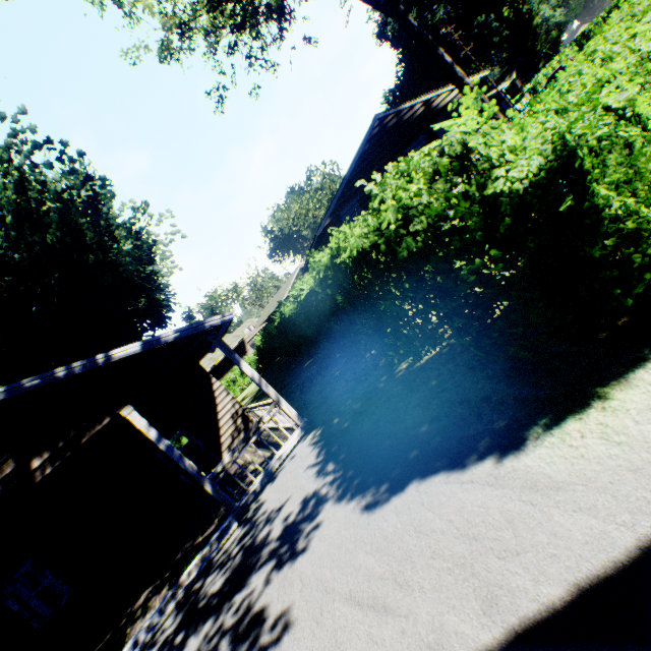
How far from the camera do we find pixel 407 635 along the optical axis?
2.72 m

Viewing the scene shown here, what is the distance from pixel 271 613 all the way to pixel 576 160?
6095 millimetres

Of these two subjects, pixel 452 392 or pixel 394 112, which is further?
pixel 394 112

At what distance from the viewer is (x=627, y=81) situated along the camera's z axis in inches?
151

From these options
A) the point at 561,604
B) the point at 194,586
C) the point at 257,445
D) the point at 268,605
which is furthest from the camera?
the point at 257,445

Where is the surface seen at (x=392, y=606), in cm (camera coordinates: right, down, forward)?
(62, 261, 302)

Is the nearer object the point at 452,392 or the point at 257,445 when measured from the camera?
the point at 452,392

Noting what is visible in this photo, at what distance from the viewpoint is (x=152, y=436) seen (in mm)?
7227

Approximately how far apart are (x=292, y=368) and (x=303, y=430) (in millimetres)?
11530

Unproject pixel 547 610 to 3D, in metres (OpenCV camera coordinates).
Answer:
(1.48, 1.90, 2.17)

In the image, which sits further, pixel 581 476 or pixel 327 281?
pixel 327 281

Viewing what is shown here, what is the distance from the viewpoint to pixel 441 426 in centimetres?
455

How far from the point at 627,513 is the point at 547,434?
3.19 ft

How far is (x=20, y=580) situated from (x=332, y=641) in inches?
699

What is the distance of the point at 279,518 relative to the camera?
19.9 feet

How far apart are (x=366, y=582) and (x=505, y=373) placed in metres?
3.03

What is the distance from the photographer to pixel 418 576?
10.0 ft

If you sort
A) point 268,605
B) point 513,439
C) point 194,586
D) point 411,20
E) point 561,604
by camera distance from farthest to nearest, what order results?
point 411,20
point 194,586
point 268,605
point 513,439
point 561,604

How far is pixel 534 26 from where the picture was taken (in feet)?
175

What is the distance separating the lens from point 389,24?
58906mm

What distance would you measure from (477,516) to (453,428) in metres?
1.34

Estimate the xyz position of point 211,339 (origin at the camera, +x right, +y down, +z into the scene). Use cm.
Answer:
(-292, 35, 830)

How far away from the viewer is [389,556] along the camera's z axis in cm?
349
